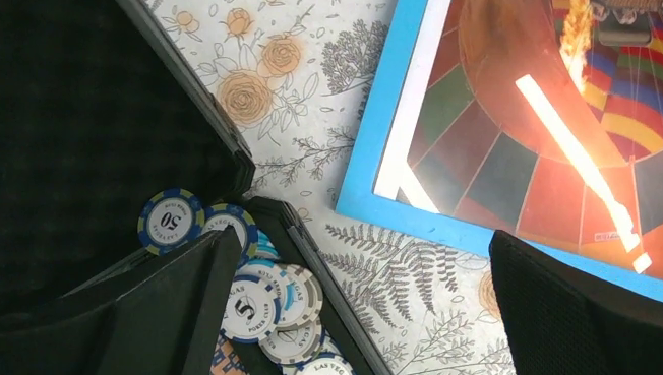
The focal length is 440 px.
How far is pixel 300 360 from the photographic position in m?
0.26

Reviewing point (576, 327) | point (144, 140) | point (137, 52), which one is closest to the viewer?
point (576, 327)

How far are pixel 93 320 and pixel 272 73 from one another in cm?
26.4

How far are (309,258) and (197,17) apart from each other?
0.632ft

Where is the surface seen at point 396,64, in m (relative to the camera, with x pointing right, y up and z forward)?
(0.046, 0.087, 0.304)

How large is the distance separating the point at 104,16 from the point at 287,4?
0.15 metres

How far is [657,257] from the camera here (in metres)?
0.30

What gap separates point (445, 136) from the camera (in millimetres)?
308

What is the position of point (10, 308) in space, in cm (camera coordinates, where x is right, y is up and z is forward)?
(-18.3, -6.9, 26.4)

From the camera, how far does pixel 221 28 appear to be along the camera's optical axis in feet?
1.05

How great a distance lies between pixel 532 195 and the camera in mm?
307

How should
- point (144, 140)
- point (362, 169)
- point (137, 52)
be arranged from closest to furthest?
point (137, 52) < point (144, 140) < point (362, 169)

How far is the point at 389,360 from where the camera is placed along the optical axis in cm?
31.6

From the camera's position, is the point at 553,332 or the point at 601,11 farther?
the point at 601,11

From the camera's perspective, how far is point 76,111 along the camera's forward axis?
0.23 metres

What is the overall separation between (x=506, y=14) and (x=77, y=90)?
0.28 m

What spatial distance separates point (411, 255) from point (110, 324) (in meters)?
0.26

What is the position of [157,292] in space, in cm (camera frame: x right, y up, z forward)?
(-3.7, -2.3, 9.8)

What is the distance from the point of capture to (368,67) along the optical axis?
0.32 meters

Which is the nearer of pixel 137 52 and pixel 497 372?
pixel 137 52

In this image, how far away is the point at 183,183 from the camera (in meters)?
0.27

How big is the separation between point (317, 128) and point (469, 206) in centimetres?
12.3

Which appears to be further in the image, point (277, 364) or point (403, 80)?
point (403, 80)
